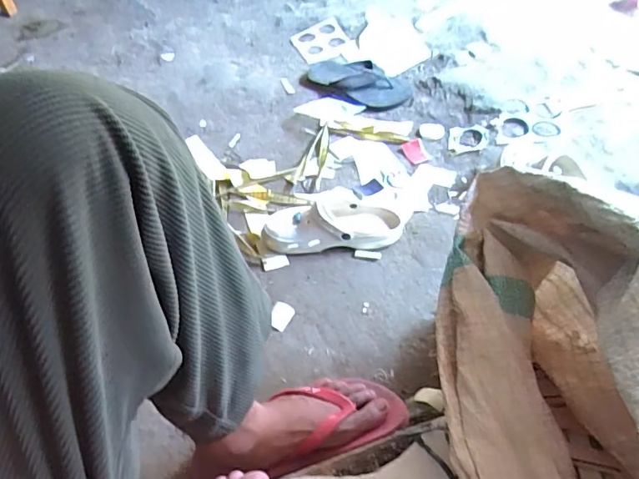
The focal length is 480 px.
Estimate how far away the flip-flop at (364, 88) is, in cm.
119.4
